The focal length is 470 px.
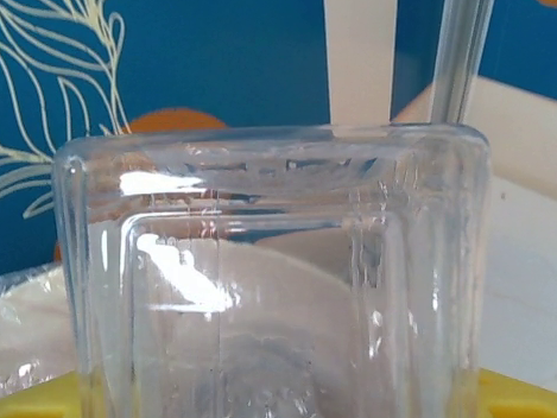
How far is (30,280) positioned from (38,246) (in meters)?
0.043

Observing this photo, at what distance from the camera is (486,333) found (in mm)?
489

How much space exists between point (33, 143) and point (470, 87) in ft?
1.742

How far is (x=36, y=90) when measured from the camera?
0.728 ft

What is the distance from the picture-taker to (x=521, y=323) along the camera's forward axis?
0.493 m

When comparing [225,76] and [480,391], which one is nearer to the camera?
[480,391]

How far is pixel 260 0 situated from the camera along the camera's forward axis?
0.305 metres

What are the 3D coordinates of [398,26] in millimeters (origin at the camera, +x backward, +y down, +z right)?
(-456, -179, 117)

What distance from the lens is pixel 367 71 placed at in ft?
1.475

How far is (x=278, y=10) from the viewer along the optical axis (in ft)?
1.054

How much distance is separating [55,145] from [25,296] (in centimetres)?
7.8

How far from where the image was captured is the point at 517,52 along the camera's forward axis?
0.531 meters

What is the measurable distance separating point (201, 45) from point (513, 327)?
42.4 cm

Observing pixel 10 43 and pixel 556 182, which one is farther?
pixel 556 182

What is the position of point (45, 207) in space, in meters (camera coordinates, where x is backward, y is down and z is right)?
(-0.254, -0.001, -0.128)

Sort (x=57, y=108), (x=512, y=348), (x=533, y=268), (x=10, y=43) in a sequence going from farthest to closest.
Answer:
(x=533, y=268), (x=512, y=348), (x=57, y=108), (x=10, y=43)

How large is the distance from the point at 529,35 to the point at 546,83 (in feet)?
0.198

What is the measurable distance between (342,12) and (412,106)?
8.67 inches

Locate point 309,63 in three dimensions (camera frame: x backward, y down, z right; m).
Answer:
(-0.375, -0.117, 0.025)

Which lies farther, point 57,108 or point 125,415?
point 57,108

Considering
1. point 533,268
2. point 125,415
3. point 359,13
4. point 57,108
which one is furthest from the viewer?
point 533,268

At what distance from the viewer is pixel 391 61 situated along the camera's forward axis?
1.558ft

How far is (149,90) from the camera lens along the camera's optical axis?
0.890 feet
